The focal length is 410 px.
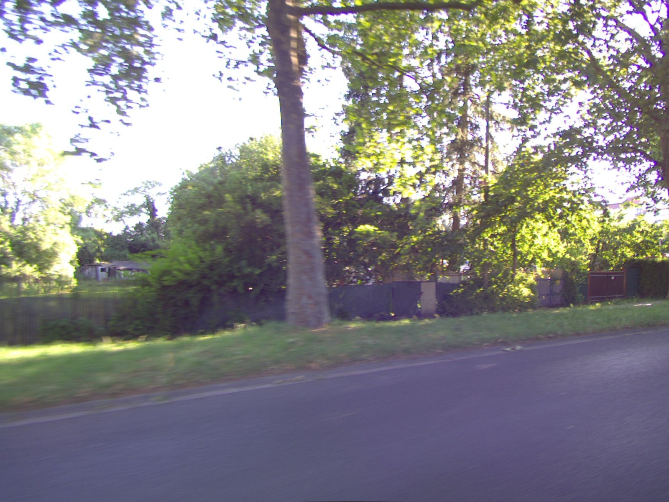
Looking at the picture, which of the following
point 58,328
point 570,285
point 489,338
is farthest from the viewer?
point 570,285

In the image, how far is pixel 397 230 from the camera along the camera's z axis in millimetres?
16914

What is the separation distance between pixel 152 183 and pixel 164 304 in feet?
149

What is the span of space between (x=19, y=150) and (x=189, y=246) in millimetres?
29994

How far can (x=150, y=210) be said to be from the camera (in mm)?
54292

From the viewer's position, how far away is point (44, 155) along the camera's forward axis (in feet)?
113

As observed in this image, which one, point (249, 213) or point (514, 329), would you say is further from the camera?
point (249, 213)

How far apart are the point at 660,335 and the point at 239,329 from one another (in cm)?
1048

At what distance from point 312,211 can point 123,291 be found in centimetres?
757

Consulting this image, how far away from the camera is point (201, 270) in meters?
12.5

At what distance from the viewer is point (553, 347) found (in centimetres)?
693

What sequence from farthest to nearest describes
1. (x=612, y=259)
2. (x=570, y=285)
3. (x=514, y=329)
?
(x=612, y=259) → (x=570, y=285) → (x=514, y=329)

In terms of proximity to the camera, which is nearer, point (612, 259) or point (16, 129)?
point (612, 259)

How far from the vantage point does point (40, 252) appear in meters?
33.3

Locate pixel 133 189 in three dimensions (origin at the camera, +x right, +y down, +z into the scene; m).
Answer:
(-25.32, -7.46, 53.15)

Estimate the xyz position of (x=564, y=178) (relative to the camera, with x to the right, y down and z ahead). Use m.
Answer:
(8.35, -2.52, 14.59)

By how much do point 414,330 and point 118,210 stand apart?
51314 millimetres

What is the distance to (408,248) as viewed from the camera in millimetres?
18565

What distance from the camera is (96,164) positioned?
8.37m

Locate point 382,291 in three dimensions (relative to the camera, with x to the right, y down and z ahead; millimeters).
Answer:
(1886, 1514, 15995)

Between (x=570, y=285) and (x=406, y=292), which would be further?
(x=570, y=285)

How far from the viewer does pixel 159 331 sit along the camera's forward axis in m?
11.9

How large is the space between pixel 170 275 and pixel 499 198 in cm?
1356
